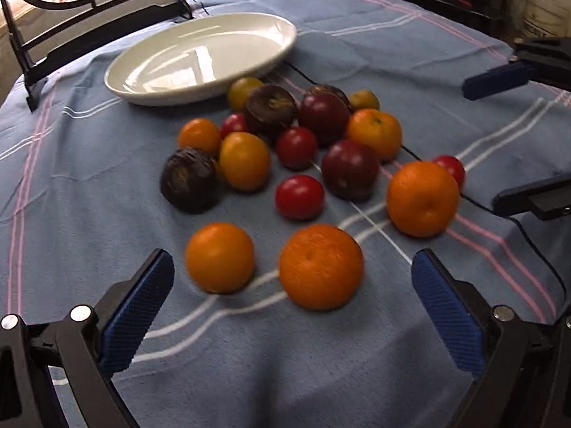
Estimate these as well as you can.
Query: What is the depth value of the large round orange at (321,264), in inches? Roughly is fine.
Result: 5
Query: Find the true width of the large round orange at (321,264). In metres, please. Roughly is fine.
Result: 0.04
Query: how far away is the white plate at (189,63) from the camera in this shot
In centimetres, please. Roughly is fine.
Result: 36
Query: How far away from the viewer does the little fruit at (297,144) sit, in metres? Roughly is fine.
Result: 0.20
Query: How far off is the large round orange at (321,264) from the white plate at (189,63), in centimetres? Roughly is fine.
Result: 33
